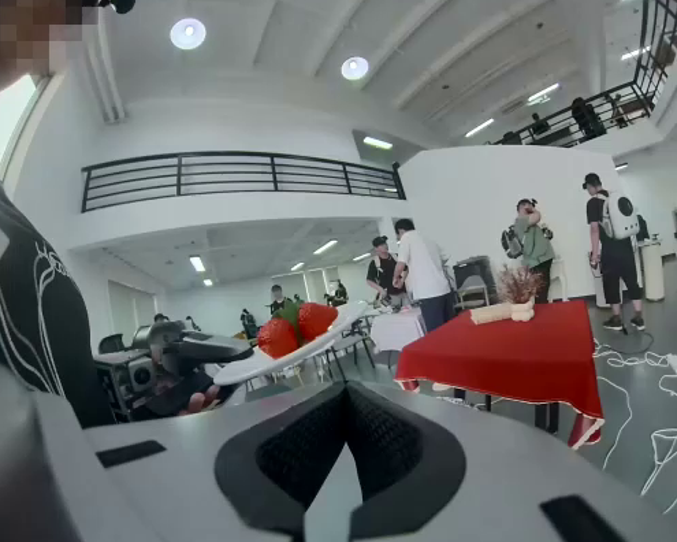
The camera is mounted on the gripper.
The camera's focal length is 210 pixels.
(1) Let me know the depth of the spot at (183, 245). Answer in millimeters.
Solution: 3178 millimeters
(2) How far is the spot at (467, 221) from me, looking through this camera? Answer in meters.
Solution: 3.406 meters
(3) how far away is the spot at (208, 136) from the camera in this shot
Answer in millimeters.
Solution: 2871 millimeters
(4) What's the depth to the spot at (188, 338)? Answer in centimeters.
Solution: 19.7 centimeters
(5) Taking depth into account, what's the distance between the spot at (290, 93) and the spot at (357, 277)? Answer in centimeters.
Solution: 481.5 centimeters
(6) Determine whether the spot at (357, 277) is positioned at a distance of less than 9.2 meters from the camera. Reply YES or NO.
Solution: YES
